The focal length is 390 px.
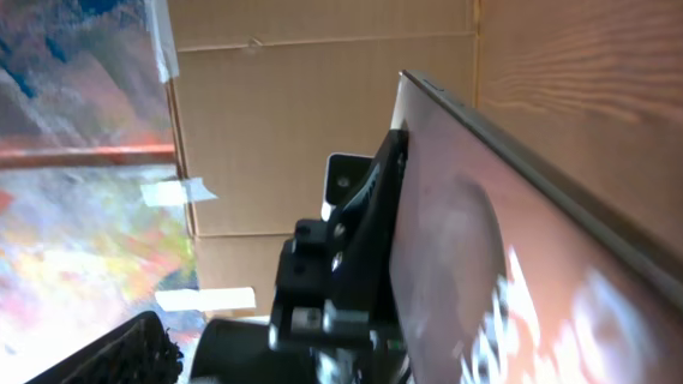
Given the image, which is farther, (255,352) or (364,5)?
(364,5)

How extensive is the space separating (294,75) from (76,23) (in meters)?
0.44

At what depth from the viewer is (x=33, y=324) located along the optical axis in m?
0.94

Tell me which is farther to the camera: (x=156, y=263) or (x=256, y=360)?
(x=156, y=263)

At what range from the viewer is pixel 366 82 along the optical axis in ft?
2.45

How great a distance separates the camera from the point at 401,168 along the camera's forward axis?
0.16 metres

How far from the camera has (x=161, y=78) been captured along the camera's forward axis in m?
0.78

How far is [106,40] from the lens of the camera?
2.519 ft

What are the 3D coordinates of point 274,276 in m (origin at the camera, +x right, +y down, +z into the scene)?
(-0.148, 0.186, 0.863)

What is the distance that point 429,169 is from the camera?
0.438 ft

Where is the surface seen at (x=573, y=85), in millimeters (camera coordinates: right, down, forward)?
(237, -109, 391)

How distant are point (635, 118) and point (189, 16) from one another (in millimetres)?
742

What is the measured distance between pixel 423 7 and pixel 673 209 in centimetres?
56.7

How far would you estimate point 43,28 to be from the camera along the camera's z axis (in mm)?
769

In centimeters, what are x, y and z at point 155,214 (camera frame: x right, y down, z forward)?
(-40.5, 4.8, 85.3)

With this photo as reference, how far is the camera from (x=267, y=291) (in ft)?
2.86

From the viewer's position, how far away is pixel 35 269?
905mm

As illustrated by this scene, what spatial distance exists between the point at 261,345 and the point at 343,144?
0.57m

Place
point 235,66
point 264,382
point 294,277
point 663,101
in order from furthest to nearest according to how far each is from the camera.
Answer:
1. point 235,66
2. point 663,101
3. point 264,382
4. point 294,277

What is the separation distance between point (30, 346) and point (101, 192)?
0.46 metres

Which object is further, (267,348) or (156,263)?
(156,263)

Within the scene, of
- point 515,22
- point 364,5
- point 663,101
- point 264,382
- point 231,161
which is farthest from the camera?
point 231,161

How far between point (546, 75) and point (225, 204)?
64.3 cm
